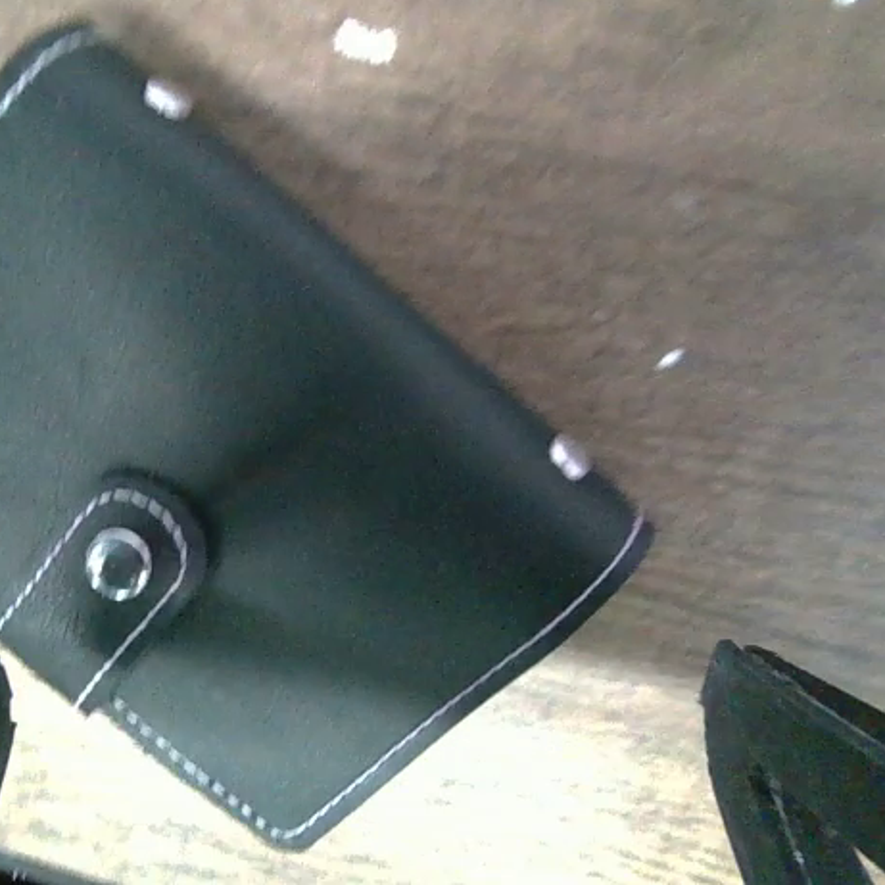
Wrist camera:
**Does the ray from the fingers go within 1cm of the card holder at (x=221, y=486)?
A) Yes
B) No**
B

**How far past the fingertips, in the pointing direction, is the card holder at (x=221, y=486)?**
1.8cm

